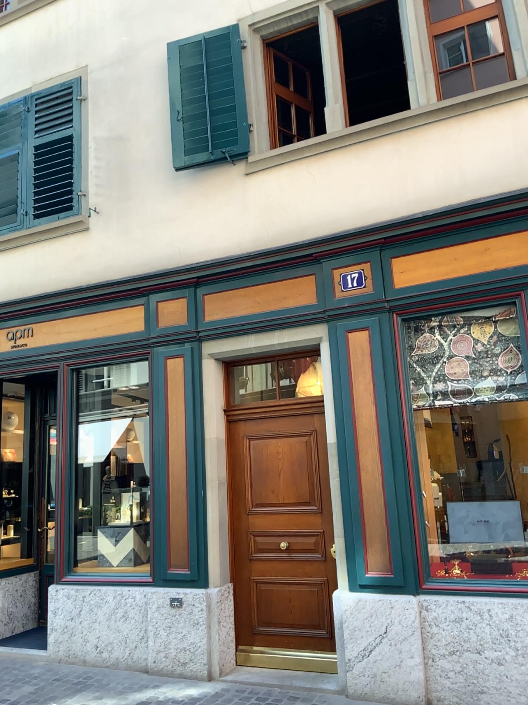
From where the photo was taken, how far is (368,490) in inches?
177

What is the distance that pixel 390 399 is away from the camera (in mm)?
4539

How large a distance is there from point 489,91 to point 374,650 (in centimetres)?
428

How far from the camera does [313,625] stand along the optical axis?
482 cm

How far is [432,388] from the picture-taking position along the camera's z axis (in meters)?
4.57

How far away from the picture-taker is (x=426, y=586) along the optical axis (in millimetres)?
4203

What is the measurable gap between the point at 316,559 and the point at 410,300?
7.41ft

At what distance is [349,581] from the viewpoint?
4414 millimetres

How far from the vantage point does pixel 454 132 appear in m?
4.64

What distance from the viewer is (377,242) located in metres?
4.72

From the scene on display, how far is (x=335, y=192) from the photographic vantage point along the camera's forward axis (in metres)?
4.98

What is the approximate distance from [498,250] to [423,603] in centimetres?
260

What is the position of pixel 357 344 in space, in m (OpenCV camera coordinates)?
(0.74, -0.05, 4.69)

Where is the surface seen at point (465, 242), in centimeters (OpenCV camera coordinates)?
(151, -82, 445)

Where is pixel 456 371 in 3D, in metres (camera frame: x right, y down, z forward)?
(1.48, 0.16, 4.53)

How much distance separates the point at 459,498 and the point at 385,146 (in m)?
2.91
